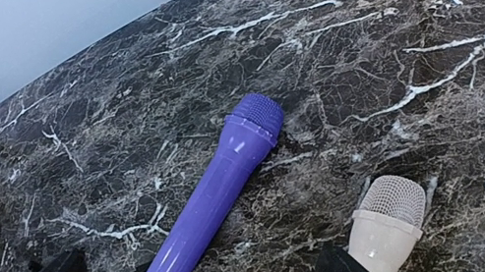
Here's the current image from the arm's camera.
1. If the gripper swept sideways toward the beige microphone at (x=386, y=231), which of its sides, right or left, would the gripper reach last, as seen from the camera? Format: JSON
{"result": "right"}
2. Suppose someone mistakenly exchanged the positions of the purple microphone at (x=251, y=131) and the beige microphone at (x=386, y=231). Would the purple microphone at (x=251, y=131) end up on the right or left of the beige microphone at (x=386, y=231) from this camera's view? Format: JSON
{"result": "right"}
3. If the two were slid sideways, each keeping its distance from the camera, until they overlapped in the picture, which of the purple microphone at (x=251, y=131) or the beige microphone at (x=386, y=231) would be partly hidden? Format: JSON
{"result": "the purple microphone"}
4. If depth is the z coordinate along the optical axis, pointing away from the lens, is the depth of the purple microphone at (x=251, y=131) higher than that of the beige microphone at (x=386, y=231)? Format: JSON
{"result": "yes"}
